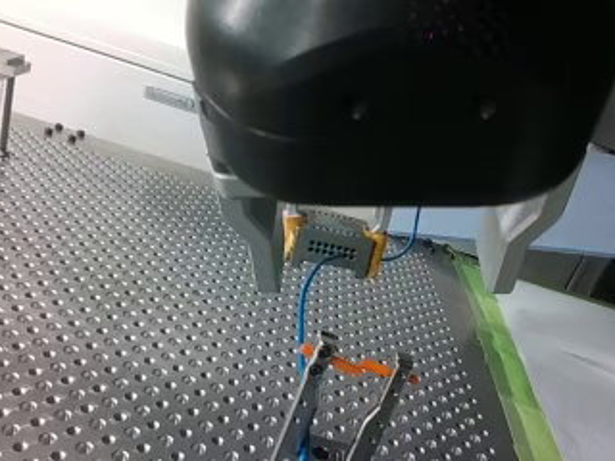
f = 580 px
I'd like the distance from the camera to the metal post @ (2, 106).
25.6 inches

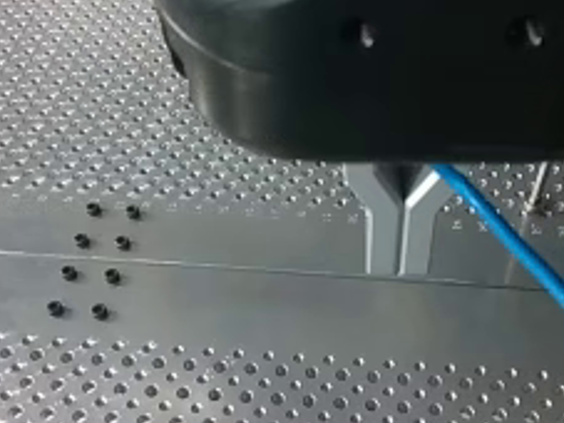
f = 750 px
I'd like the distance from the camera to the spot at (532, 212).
22.5 inches

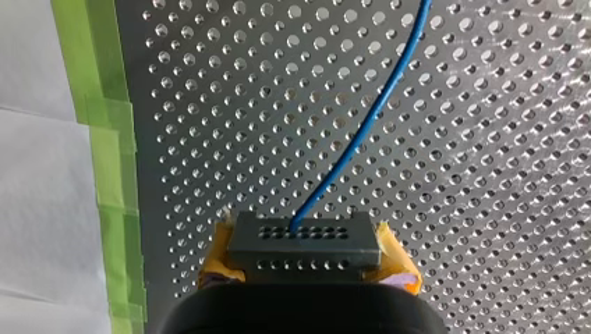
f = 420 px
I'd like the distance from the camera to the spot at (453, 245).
14.9 inches

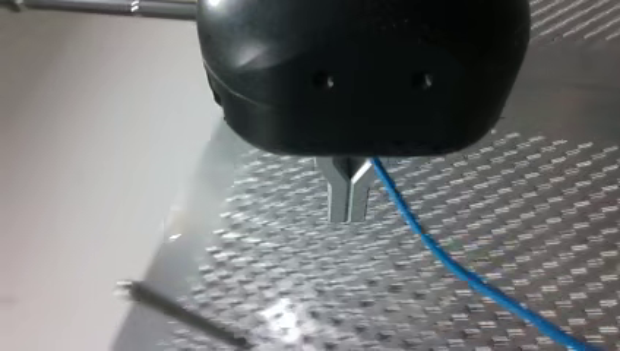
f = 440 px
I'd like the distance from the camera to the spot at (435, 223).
15.3 inches

